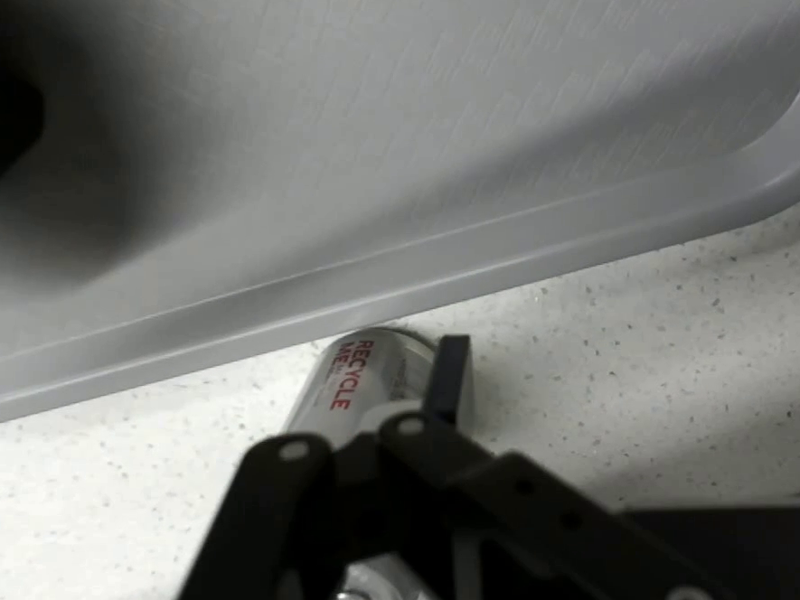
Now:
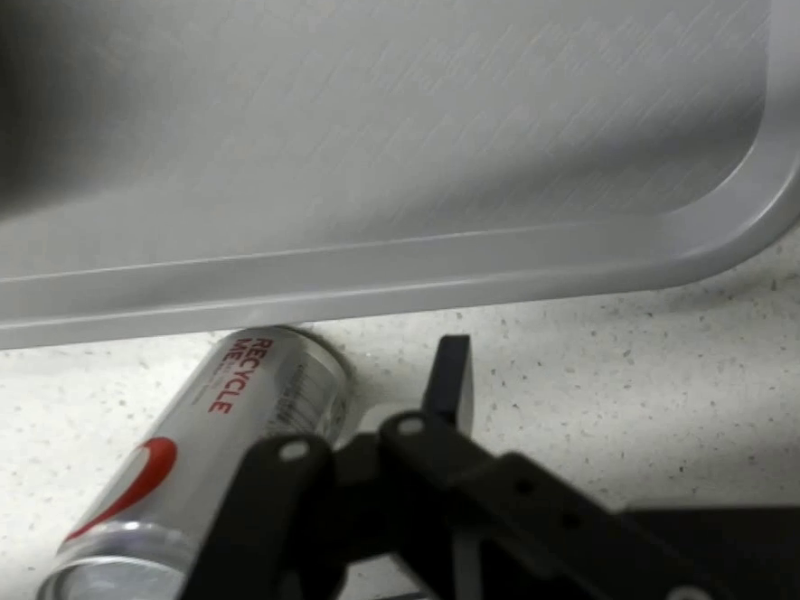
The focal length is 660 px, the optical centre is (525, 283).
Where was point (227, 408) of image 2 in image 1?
[346, 405]
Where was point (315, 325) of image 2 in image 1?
[409, 322]
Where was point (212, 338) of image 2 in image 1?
[316, 350]
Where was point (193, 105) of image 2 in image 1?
[271, 126]
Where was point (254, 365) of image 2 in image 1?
[361, 365]
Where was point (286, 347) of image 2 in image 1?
[386, 345]
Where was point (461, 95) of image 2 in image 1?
[517, 70]
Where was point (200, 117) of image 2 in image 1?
[278, 138]
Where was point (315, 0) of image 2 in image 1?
[368, 5]
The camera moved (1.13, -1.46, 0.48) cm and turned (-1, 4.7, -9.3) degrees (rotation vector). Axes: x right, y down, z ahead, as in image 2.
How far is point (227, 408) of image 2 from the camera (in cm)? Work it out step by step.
Same point in image 1: (346, 405)
Lens distortion: small
Without the rotation = (346, 405) rotated by (1, -4.7, 9.3) degrees = (270, 361)
Parallax in y = 361 - 408 = -47 px
Pixels from centre = 361 - 283 = 78 px
Depth = (focal length * move down - pixels from centre * move ahead) / parallax = (660 * (-1.46) - 78 * 0.48) / (-47) = (-963.6 - 37.44) / (-47) = -1001.04 / (-47) = 21.3 cm
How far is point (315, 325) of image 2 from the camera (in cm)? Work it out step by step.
Same point in image 1: (409, 322)
Lens distortion: small
Without the rotation = (409, 322) rotated by (1, -4.7, 9.3) degrees = (349, 287)
Parallax in y = 287 - 325 = -38 px
Pixels from centre = 287 - 283 = 4 px
Depth = (focal length * move down - pixels from centre * move ahead) / parallax = (660 * (-1.46) - 4 * 0.48) / (-38) = (-963.6 - 1.92) / (-38) = -965.52 / (-38) = 25.4 cm
